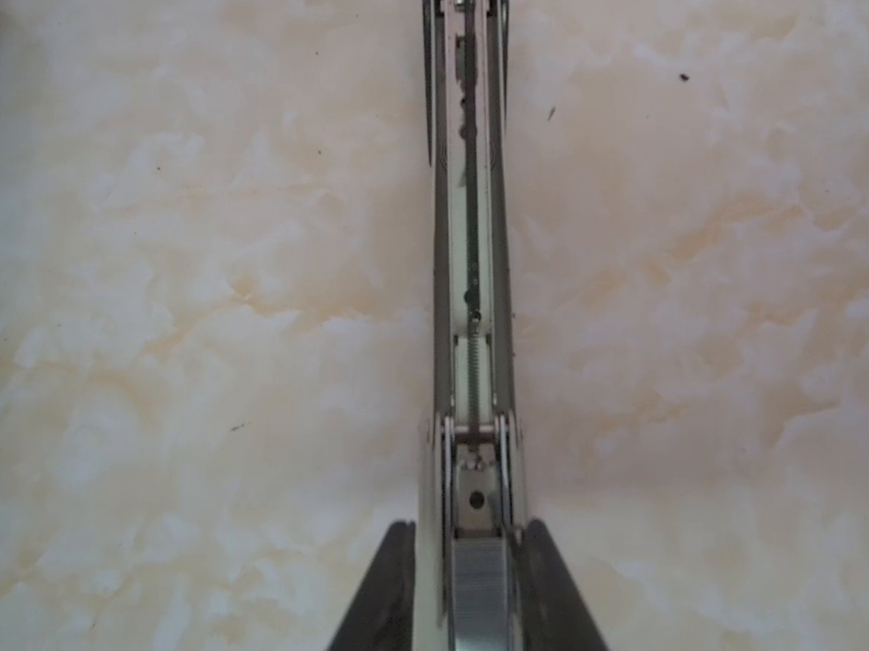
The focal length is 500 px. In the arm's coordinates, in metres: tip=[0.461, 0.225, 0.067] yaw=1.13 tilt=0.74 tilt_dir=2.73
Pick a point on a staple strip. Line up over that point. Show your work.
Staple strip: pixel (484, 621)
Where the gripper would land: (461, 520)
Error right in the picture ≈ 0.005 m
Error up in the picture ≈ -0.020 m
Picture right, in the arm's axes = (cos(yaw), sin(yaw)) = (cos(1.13), sin(1.13)) = (0.427, 0.904)
Picture up, in the arm's axes = (-sin(yaw), cos(yaw)) = (-0.904, 0.427)
Move = error right × picture right + error up × picture up = 0.005 × (0.427, 0.904) + (-0.020) × (-0.904, 0.427) = (0.020, -0.004) m
Goal = tip + move = (0.461, 0.225) + (0.020, -0.004) = (0.481, 0.221) m
Length of the move = √(0.020² + (-0.004)²) = 0.02040 m
Lined up before the move (within 0.02 m)? 0.02040 ≥ 0.02, so no
